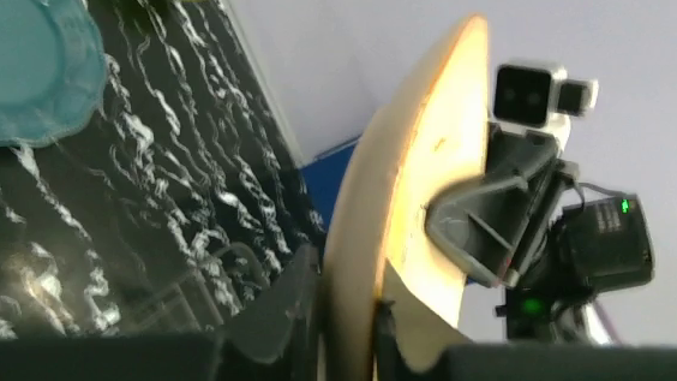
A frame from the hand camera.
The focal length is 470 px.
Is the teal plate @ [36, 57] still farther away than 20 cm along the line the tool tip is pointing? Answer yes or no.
Yes.
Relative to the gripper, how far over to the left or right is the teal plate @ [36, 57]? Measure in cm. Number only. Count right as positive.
-28.5
